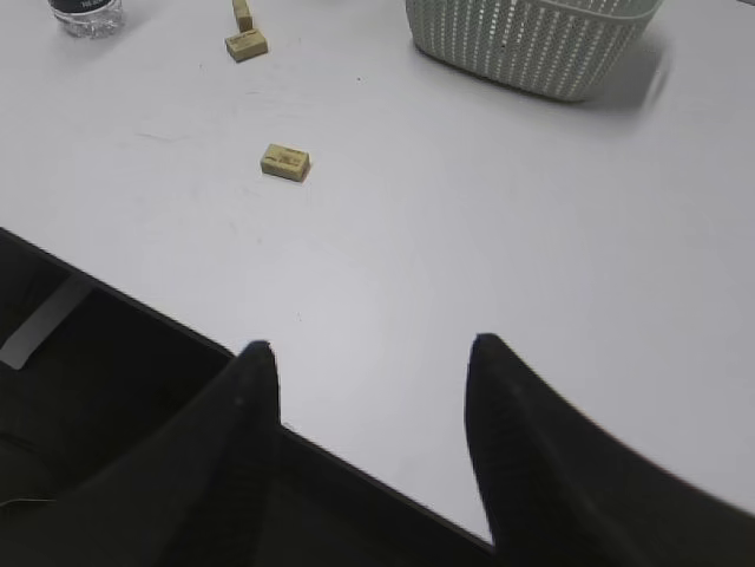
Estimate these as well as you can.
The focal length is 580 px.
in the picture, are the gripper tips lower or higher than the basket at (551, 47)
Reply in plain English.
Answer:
In the picture, the gripper tips appear lower than the basket at (551, 47).
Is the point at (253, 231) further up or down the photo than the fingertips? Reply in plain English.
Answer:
In the photo, the point at (253, 231) appears further up.
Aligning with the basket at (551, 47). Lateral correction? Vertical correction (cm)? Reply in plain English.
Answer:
Lining the jaws up with the basket requires a translation of 14.4 cm to the right and 3.7 cm up.
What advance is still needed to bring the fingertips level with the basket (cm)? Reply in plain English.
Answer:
The remaining forward travel before the fingers are even with the basket is 37.3 cm.
